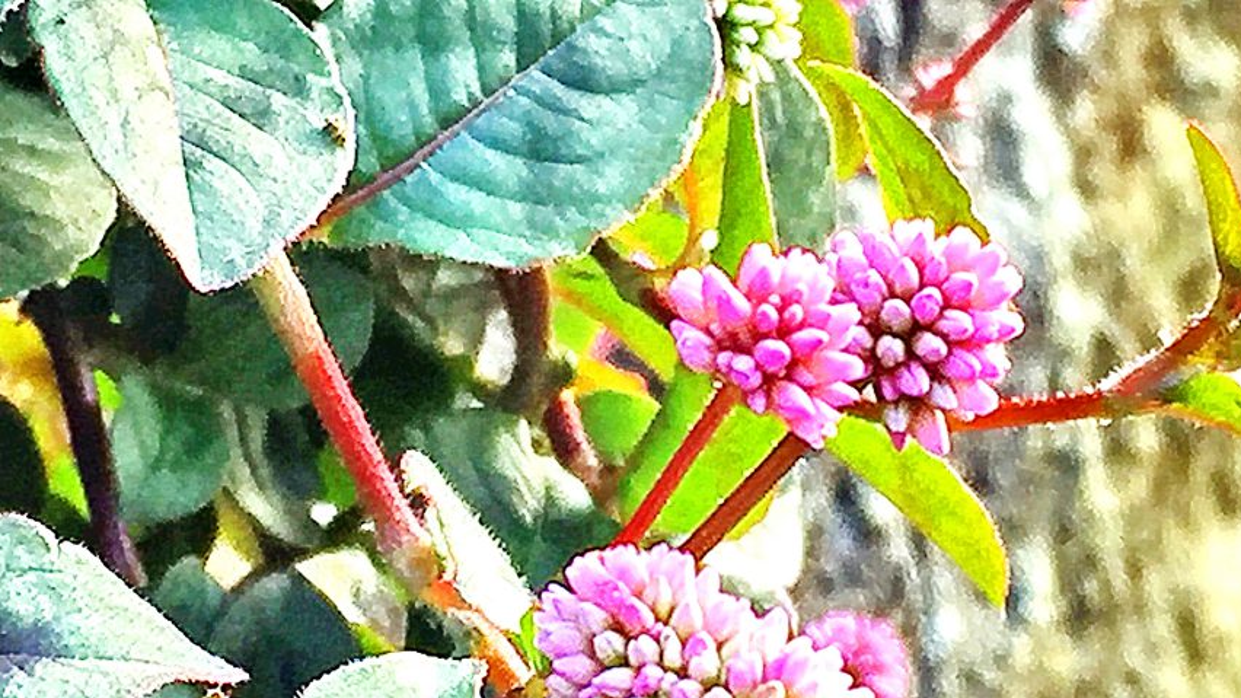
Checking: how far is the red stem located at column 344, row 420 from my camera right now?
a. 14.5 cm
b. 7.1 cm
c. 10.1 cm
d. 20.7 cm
c. 10.1 cm
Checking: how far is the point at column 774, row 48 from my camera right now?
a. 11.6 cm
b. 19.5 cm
a. 11.6 cm
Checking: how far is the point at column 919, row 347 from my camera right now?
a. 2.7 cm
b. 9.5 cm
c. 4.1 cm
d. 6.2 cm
b. 9.5 cm
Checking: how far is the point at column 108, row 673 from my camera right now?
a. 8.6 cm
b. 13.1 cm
a. 8.6 cm
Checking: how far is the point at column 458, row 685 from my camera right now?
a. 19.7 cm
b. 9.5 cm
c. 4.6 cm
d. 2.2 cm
b. 9.5 cm
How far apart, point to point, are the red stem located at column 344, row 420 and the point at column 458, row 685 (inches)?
0.5 in
